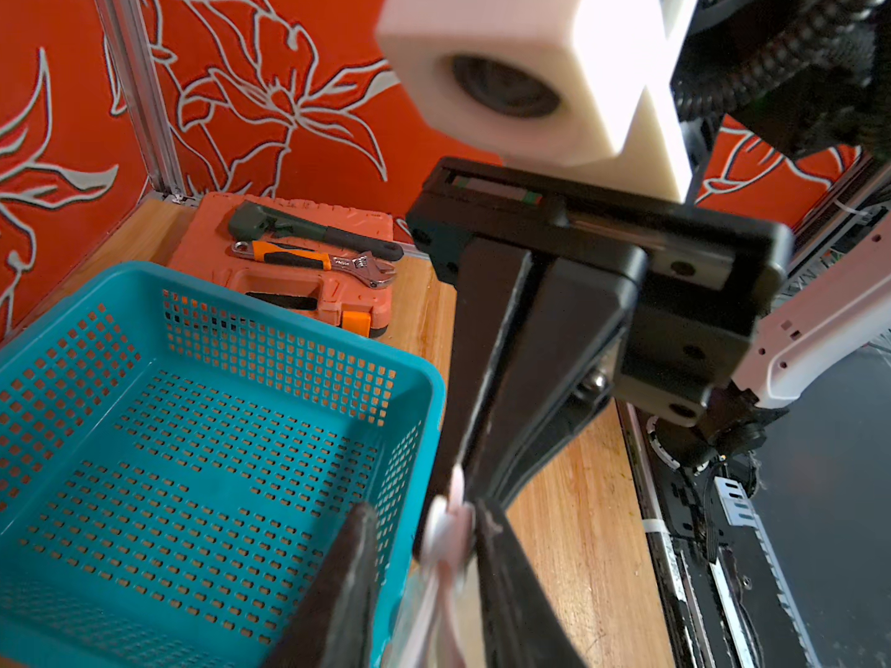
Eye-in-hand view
How far ahead of the fingertips is the orange tool case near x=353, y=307, measured along the gripper's pointing direction? I need it in centimeters. Just the number.
=> 38.4
The teal basket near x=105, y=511 left of the gripper? True or false?
=> true
Checking: how far is the teal basket from my camera right now? I need it in centimeters. Just the number.
=> 36.5
Figure out whether the orange tool case lies left or right of the hand.
=> left
